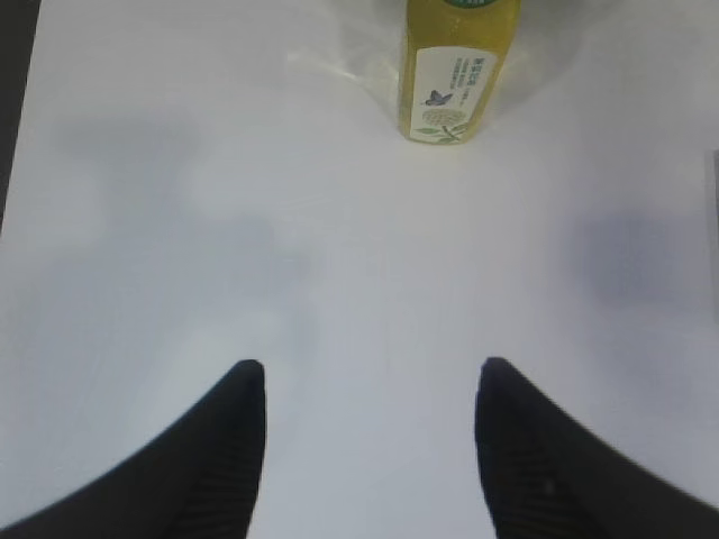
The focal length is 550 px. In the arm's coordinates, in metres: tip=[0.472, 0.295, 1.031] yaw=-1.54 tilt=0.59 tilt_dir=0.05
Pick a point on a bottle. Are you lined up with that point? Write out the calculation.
Bottle: at (457, 39)
Going straight down, the gripper lands at: (367, 385)
Error right in the image ≈ 0.046 m
Error up in the image ≈ 0.179 m
Image right, in the arm's axes = (cos(yaw), sin(yaw)) = (cos(-1.54), sin(-1.54)) = (0.031, -1.000)
Image up, in the arm's axes = (-sin(yaw), cos(yaw)) = (1.000, 0.031)
Move = error right × image right + error up × image up = 0.046 × (0.031, -1.000) + 0.179 × (1.000, 0.031) = (0.180, -0.040) m
New position = tip + move = (0.472, 0.295) + (0.180, -0.040) = (0.652, 0.255) m
Length of the move = √(0.180² + (-0.040)²) = 0.184 m
Lined up (within 0.02 m)? 0.184 ≥ 0.02, so no
